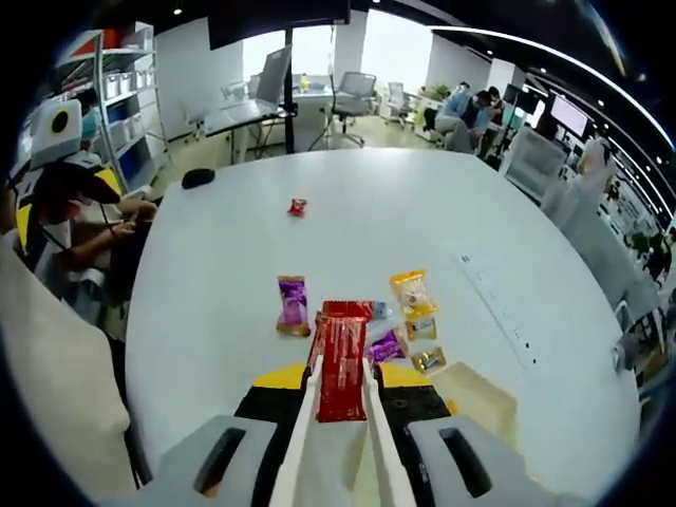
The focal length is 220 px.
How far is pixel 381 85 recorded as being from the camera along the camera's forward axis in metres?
3.500

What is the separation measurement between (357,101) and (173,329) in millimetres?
2658

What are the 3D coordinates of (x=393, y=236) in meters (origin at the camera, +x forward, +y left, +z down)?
(0.388, -0.092, -0.044)

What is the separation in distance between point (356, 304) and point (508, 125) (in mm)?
3887

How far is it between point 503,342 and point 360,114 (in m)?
2.651

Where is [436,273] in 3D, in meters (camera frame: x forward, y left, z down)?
(0.340, -0.154, 0.020)

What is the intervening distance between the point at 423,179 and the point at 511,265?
32.6cm

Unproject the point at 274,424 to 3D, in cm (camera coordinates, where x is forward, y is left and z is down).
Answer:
(5.4, 2.1, 5.1)

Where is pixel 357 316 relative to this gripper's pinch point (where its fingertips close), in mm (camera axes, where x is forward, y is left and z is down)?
(22, 0, -17)

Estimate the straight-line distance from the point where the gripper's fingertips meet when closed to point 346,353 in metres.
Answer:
0.010

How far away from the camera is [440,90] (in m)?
2.731

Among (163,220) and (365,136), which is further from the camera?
(365,136)

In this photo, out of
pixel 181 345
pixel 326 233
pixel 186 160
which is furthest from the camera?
pixel 186 160

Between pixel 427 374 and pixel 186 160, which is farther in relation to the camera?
pixel 186 160

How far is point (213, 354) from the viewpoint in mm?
227

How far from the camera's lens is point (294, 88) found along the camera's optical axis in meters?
1.729

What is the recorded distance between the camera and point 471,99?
5.335 feet

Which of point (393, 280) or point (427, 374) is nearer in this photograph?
point (427, 374)

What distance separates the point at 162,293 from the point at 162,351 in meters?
0.100

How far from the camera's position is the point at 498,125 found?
252.4 cm

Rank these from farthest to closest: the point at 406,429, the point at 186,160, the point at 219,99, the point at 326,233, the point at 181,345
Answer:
1. the point at 219,99
2. the point at 186,160
3. the point at 326,233
4. the point at 181,345
5. the point at 406,429

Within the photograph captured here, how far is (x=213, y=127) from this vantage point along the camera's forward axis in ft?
1.758

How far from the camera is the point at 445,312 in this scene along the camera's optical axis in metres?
0.293

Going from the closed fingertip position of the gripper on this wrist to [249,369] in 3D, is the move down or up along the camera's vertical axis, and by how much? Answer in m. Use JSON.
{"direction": "down", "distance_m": 0.071}

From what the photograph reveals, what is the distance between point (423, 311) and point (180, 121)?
4710 millimetres

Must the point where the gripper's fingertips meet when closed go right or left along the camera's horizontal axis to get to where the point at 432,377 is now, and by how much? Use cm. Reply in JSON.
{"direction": "right", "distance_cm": 8.8}

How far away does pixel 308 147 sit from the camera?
2.203 m
